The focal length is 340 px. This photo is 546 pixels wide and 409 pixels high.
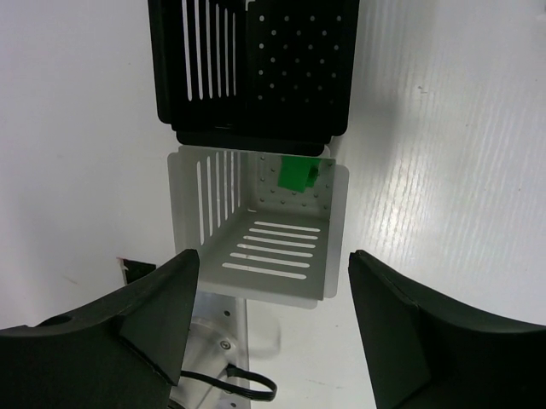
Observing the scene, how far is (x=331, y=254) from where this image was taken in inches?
6.25

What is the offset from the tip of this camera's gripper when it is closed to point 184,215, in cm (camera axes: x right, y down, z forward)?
(-4.5, -1.8, 2.2)

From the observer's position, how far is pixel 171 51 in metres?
0.146

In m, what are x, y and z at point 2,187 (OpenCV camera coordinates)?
(-0.274, -0.021, 0.328)

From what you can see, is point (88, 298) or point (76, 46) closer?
point (76, 46)

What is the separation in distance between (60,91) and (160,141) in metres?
0.096

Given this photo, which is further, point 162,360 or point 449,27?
point 449,27

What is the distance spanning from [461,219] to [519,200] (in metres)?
0.038

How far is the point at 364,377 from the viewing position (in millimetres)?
311

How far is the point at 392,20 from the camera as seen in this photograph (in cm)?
20.8

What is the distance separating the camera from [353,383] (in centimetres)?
31.7

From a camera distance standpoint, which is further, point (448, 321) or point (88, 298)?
point (88, 298)

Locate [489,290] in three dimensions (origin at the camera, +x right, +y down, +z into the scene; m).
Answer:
(0.160, 0.062, 0.253)

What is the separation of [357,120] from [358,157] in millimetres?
26

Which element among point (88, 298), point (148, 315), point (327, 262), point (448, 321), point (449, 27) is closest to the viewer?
point (448, 321)

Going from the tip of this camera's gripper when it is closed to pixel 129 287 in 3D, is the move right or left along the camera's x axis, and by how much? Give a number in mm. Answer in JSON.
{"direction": "left", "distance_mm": 42}

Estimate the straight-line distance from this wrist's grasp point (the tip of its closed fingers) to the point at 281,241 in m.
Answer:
0.079

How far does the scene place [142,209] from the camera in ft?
0.975

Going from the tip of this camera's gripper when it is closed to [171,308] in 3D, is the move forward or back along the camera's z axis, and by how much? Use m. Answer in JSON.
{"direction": "back", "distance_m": 0.039}

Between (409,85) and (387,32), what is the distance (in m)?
0.036

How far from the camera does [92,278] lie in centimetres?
34.3

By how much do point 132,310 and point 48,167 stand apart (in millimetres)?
291

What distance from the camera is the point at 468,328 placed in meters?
0.063

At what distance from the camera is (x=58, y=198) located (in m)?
0.316

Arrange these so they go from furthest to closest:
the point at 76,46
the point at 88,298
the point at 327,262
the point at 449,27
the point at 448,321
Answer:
the point at 88,298 → the point at 76,46 → the point at 449,27 → the point at 327,262 → the point at 448,321

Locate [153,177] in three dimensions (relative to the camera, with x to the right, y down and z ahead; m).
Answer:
(-0.107, -0.026, 0.283)

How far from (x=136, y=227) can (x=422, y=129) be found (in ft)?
0.825
